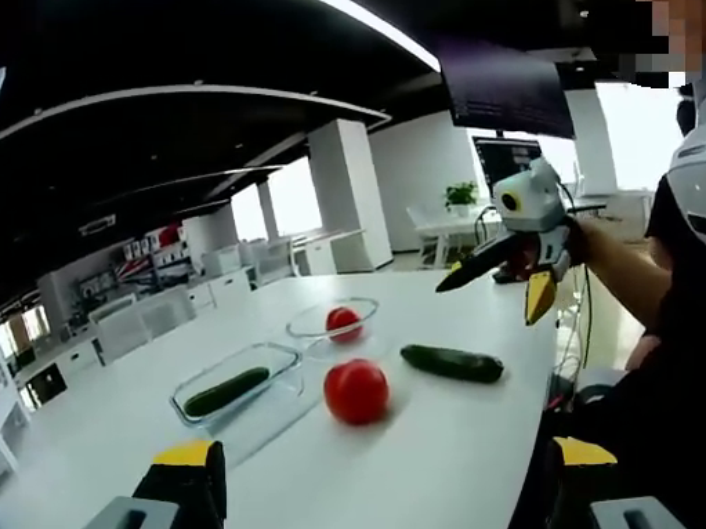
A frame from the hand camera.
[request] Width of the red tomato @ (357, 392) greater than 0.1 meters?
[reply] no
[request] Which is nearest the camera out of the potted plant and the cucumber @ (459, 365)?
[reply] the cucumber
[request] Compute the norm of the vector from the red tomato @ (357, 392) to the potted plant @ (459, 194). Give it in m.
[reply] 2.772 meters
